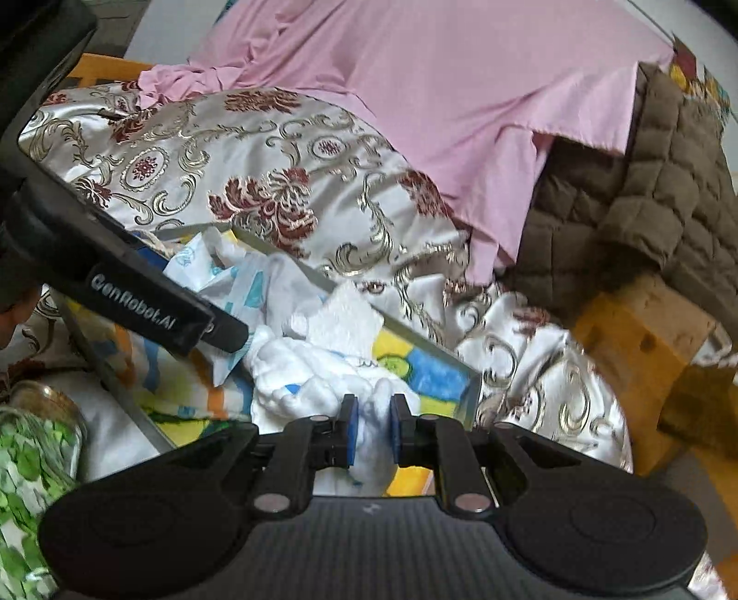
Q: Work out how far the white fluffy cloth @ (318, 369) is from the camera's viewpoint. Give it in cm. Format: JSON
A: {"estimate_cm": 15.9}
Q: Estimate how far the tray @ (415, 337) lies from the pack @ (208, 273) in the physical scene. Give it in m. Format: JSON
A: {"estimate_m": 0.222}
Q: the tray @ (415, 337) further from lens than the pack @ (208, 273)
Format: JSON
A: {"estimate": true}
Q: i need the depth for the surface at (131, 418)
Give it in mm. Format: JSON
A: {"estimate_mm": 142}
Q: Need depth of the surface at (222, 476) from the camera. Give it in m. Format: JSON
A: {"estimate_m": 0.061}
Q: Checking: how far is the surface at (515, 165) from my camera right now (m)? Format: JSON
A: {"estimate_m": 0.542}
